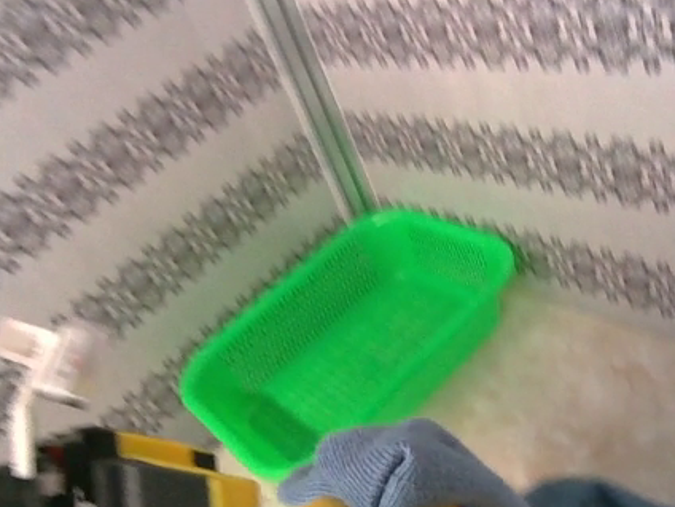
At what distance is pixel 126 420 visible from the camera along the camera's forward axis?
74.7cm

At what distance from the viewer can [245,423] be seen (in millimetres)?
734

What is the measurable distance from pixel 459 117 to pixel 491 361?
0.903 feet

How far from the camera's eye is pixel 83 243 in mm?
674

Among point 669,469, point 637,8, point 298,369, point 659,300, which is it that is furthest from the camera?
point 298,369

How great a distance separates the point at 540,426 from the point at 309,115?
0.466m

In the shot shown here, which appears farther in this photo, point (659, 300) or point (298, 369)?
point (298, 369)

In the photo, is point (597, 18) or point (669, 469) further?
point (669, 469)

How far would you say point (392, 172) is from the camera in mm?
817

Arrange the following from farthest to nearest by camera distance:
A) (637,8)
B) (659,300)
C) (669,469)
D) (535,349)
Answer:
(535,349) → (659,300) → (669,469) → (637,8)

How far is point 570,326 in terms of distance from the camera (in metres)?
0.704

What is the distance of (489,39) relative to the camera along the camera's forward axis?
57.2 cm

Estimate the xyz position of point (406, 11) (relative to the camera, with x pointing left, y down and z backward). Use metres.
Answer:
(-0.068, -0.235, -0.624)

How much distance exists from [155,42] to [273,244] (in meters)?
0.280

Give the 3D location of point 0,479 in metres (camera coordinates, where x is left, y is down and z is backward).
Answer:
(0.156, 0.105, -0.292)

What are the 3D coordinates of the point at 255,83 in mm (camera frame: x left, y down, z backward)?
(96, -199, -761)

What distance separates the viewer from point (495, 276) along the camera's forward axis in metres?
0.674

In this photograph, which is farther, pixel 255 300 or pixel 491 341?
pixel 255 300

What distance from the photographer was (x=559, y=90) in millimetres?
550

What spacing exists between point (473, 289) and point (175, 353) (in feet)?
1.232

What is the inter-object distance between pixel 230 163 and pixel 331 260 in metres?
0.182

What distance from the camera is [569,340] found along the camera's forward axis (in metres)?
0.688

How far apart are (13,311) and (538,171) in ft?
1.794
